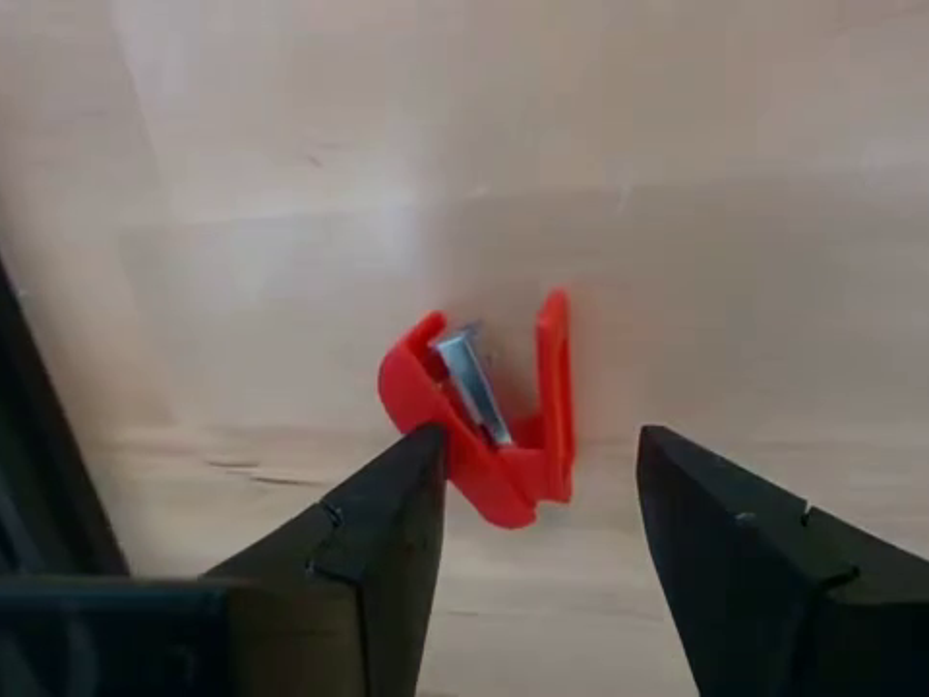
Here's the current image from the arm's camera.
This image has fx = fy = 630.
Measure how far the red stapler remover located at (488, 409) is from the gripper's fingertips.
1.3 cm

